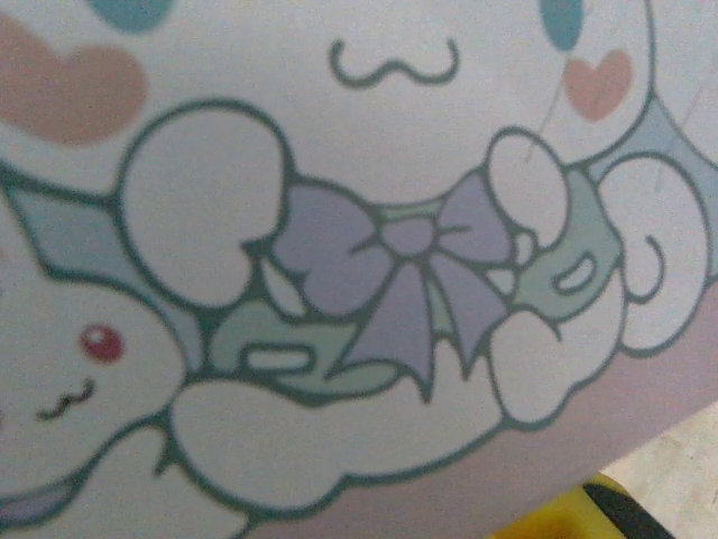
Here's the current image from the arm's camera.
Query: distance camera the point at (664, 469)
In meters, please. Tell me briefly.
Result: 0.187 m from the camera.
Query: Estimate how far from the lens the point at (683, 441) is. In meters, please. Answer in a sentence.
Result: It's roughly 0.192 m from the lens.
Query: From the point at (664, 469), how far is the point at (683, 441) in meters? Answer in a sentence.
Result: My estimate is 0.016 m.
